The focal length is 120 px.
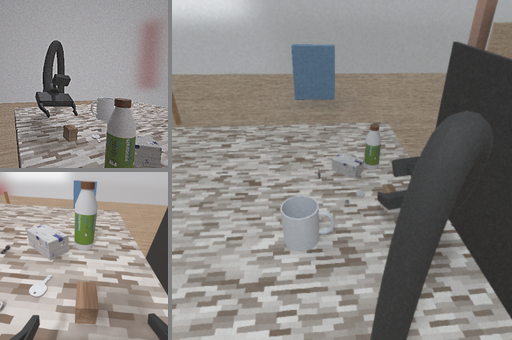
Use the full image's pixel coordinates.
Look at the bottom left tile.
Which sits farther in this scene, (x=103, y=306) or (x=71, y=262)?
(x=71, y=262)

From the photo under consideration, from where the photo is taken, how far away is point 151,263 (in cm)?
73.8

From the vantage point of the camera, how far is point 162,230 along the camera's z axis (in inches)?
26.13

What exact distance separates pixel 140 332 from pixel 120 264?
0.462 ft

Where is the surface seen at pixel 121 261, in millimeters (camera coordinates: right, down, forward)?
(87, 12, 286)

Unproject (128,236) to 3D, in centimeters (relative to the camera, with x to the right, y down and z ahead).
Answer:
(14.1, -6.3, 39.9)

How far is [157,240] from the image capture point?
70.5cm

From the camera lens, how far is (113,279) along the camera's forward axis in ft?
0.780

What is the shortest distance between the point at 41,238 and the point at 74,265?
0.091 m

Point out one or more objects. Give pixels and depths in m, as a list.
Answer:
- key [39, 288]: 0.203 m
- box [48, 241]: 0.250 m
- block [86, 303]: 0.150 m
- bottle [85, 216]: 0.266 m
- bolt [5, 249]: 0.285 m

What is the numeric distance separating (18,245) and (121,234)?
0.313m

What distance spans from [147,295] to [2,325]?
0.724ft

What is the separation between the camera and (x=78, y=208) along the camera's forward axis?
10.34 inches

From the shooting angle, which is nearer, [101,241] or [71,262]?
[71,262]

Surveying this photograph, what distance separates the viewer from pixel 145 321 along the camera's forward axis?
17.4cm

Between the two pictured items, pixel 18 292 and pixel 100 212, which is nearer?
pixel 18 292

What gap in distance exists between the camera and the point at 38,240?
0.270 meters

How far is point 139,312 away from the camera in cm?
18.5
